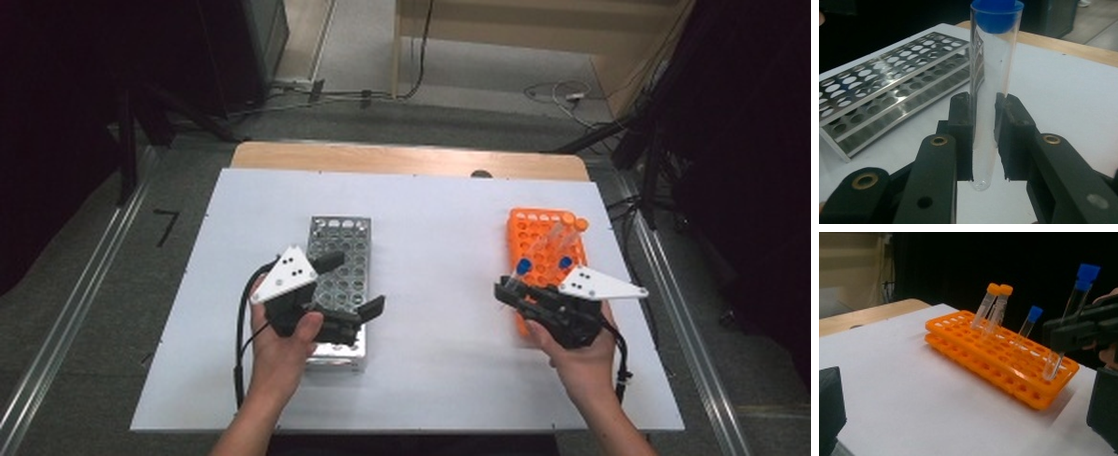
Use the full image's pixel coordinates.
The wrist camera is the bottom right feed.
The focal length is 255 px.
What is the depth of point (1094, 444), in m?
0.329
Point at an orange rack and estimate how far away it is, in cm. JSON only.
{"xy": [995, 357], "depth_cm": 38.2}
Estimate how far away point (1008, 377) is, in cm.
38.3
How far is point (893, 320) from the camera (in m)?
0.539
